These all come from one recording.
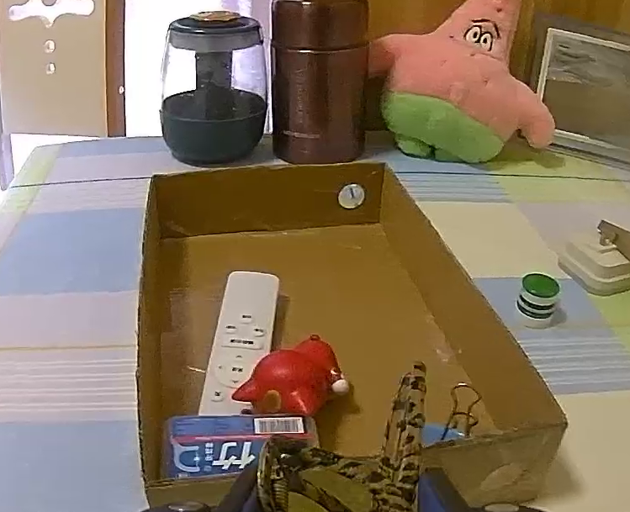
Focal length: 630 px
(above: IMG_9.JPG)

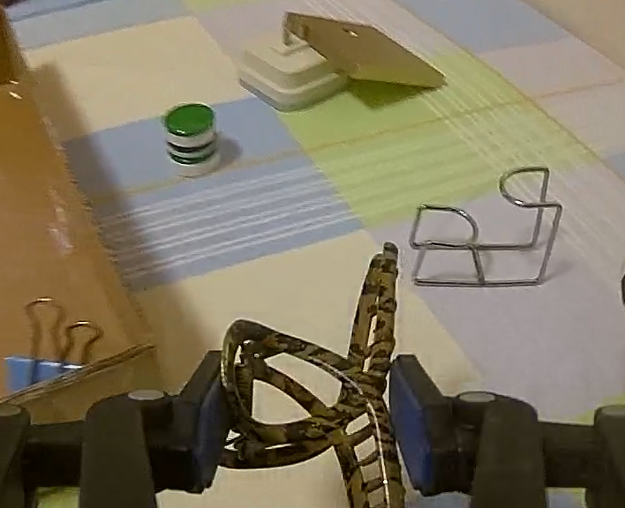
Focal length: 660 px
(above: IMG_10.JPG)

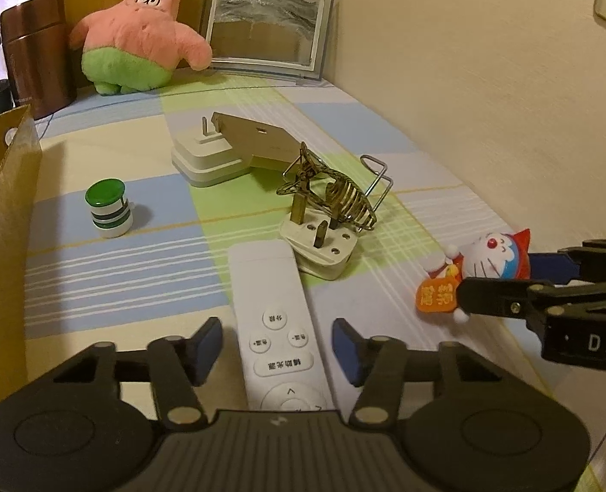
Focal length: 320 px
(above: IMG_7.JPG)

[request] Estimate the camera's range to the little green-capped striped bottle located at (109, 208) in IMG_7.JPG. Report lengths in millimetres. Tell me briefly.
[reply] Maybe 188 millimeters.
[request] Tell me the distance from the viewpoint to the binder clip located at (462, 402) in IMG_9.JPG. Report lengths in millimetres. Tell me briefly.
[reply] Around 395 millimeters.
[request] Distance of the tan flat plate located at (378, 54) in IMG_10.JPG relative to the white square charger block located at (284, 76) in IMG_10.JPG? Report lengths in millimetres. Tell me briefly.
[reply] Close to 72 millimeters.
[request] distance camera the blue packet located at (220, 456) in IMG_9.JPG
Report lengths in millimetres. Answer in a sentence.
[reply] It's roughly 311 millimeters from the lens.
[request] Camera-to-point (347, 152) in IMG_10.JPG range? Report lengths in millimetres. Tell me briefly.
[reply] 400 millimeters, roughly.
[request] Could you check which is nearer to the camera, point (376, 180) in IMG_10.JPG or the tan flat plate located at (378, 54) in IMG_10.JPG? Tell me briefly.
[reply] Should be point (376, 180) in IMG_10.JPG.
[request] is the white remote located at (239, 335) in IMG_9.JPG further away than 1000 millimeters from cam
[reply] no
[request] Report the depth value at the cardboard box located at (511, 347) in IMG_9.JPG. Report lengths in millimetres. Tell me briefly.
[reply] Estimated at 355 millimeters.
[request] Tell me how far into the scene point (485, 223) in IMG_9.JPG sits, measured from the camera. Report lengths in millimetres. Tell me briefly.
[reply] Somewhere near 610 millimeters.
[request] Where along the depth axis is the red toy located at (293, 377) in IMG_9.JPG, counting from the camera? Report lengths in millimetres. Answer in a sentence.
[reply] I'd estimate 356 millimeters.
